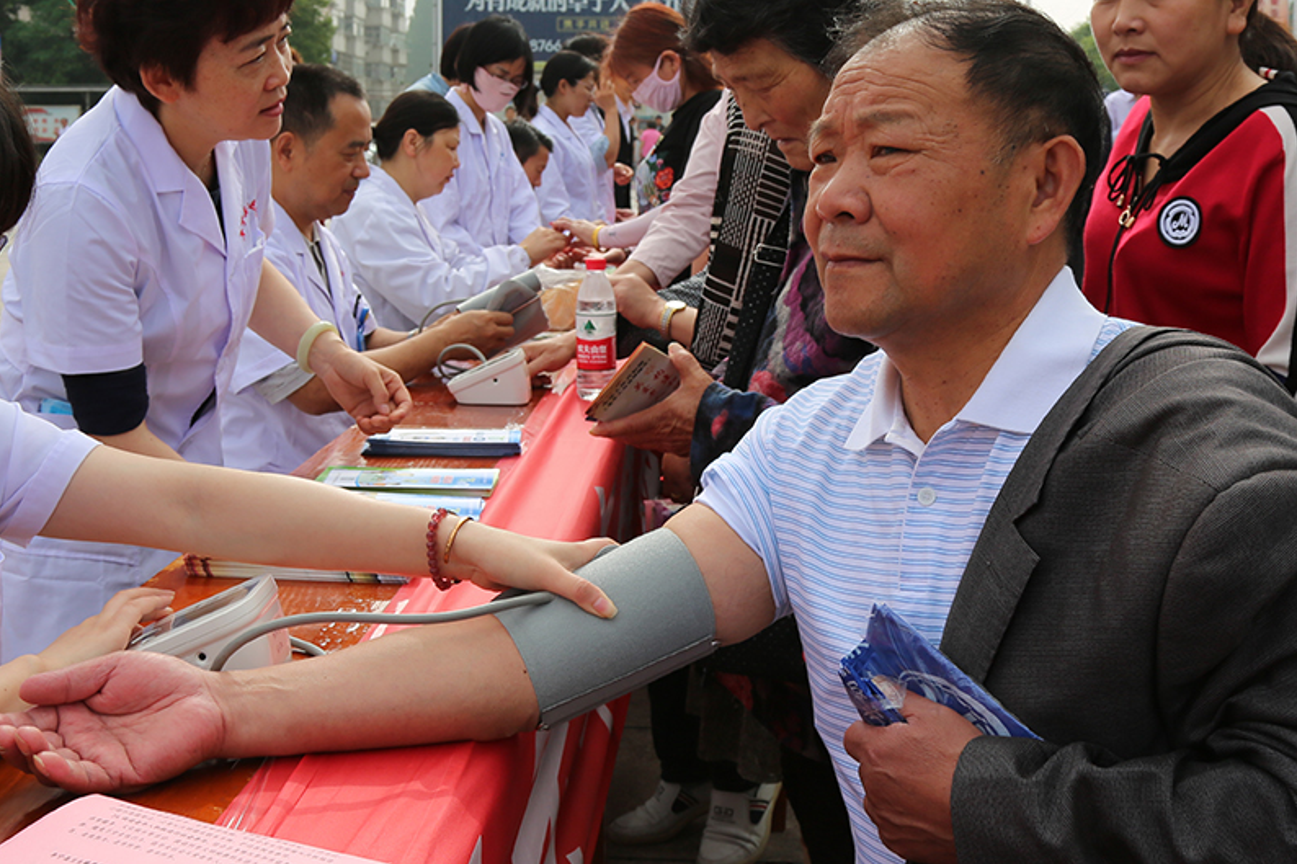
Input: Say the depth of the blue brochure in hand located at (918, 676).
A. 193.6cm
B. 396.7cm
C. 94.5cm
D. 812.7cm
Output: C
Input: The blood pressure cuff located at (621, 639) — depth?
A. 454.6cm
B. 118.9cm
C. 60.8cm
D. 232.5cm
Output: B
